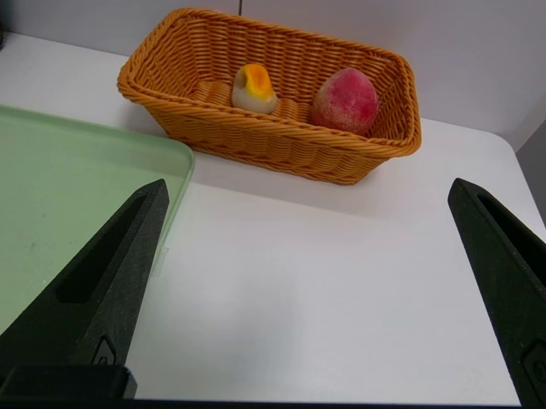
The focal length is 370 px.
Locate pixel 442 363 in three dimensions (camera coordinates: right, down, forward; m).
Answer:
(0.139, 0.131, 0.299)

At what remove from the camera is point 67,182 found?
363mm

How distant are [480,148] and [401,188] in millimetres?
165

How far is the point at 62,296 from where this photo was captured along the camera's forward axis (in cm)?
7.5

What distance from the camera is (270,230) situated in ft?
1.189

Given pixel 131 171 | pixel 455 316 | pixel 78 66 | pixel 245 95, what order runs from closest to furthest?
pixel 455 316 < pixel 131 171 < pixel 245 95 < pixel 78 66

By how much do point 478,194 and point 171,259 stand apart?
27.1 cm

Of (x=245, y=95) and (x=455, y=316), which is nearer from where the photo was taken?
(x=455, y=316)

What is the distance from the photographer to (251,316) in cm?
30.4

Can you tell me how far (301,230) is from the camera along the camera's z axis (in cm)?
36.7

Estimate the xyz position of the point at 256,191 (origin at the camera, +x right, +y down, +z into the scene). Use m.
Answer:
(-0.018, -0.014, 0.393)

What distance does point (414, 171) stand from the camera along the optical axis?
44.9cm

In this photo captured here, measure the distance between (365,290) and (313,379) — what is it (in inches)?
3.74

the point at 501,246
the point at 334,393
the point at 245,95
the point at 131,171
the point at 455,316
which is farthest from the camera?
the point at 245,95

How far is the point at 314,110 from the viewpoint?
16.96 inches

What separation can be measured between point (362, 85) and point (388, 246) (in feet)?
0.574

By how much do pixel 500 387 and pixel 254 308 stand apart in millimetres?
209

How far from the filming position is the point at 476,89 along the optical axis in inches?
19.16

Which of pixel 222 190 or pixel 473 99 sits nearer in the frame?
pixel 222 190

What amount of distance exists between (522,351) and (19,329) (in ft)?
0.335

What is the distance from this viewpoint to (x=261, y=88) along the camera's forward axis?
424mm

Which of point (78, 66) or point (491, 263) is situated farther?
point (78, 66)

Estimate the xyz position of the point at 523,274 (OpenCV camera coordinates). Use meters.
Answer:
(0.055, 0.015, 0.080)
